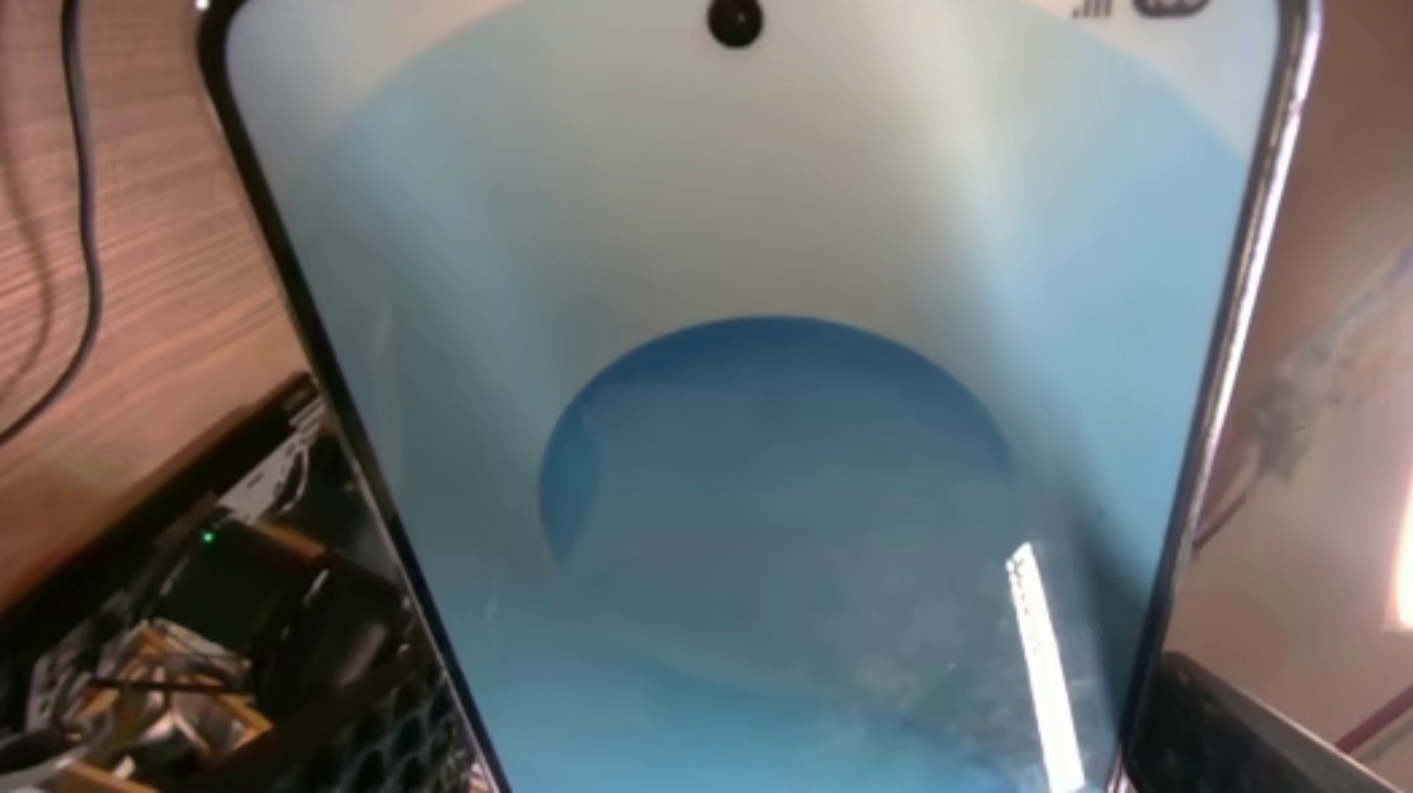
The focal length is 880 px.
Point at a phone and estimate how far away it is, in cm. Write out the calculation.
Location: (764, 206)
Endpoints: (336, 405), (1228, 376)
Span in the image = √((1228 − 336)² + (405 − 376)²) = 892 px
Physical span ≈ 7.5 cm
Distance from the camera = focal length × physical span ÷ span in the image = 880 × 7.5 ÷ 892 = 7.4 cm
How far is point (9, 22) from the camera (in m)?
0.233
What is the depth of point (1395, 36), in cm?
78.3
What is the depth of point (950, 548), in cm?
8.1
